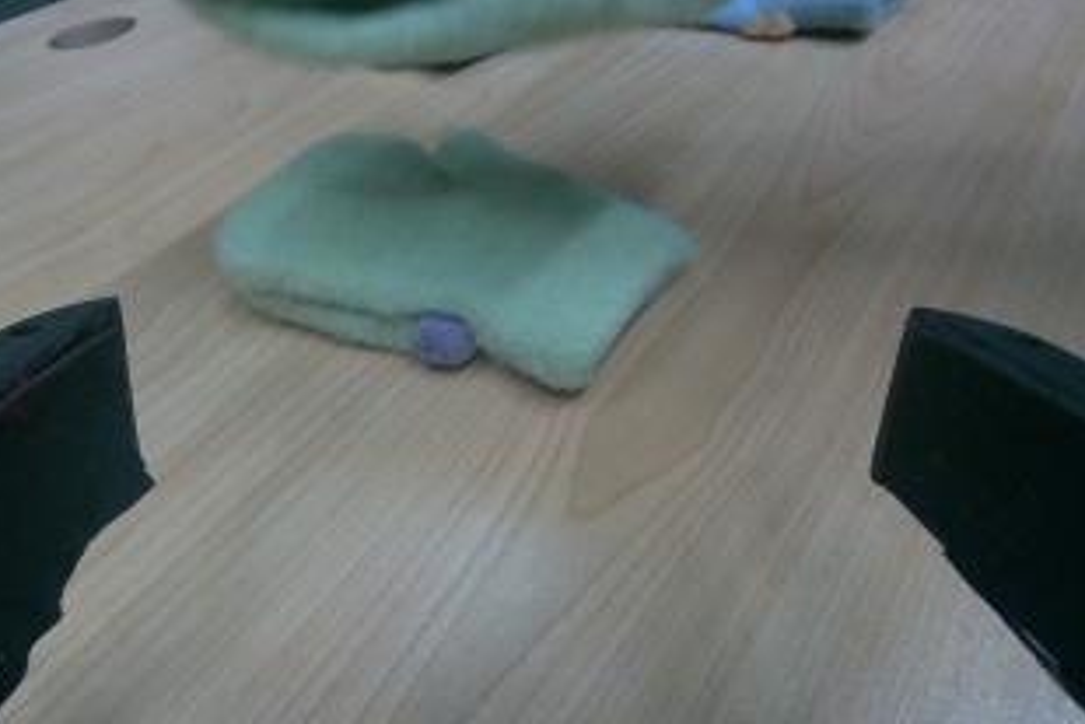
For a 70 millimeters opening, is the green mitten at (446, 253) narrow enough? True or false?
False.
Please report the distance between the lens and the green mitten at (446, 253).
About 19.0 centimeters.
